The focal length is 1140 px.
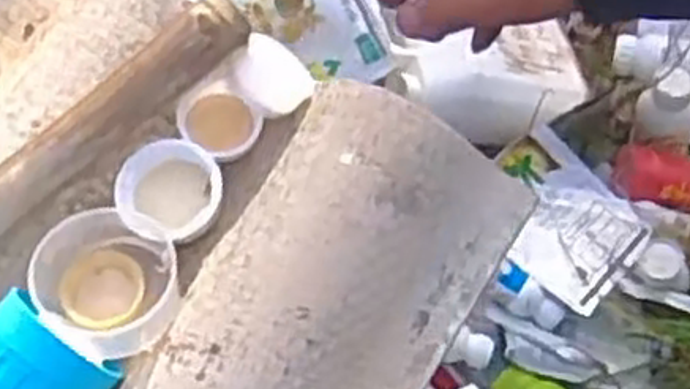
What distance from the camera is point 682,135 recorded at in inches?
50.77

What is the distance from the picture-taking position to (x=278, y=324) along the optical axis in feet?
1.48

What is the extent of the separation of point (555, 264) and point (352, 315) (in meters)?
0.75

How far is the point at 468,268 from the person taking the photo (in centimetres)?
47.3

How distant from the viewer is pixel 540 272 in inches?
45.99

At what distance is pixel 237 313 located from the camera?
1.489ft

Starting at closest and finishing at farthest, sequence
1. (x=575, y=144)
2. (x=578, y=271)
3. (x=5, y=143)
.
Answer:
(x=5, y=143) < (x=578, y=271) < (x=575, y=144)

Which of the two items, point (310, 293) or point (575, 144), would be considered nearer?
point (310, 293)

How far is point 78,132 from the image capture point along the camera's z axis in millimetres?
476

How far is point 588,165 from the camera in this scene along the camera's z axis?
50.03 inches

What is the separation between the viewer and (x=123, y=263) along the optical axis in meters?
0.49

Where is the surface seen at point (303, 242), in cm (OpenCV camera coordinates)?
(-1.6, 1.9, 45.9)

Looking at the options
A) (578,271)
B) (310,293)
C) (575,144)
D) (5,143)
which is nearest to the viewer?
(310,293)

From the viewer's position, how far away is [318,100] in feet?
1.62

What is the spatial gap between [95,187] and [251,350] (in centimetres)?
11.2

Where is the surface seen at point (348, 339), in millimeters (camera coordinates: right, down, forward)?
(2, 58, 457)

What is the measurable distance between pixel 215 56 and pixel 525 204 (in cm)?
14.6

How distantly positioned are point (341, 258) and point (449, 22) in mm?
146

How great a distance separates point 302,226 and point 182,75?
8.5cm

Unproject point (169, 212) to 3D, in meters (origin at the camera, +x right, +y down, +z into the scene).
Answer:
(-0.075, 0.008, 0.501)

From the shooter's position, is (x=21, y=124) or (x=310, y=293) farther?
(x=21, y=124)

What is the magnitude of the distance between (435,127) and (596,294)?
2.429 ft
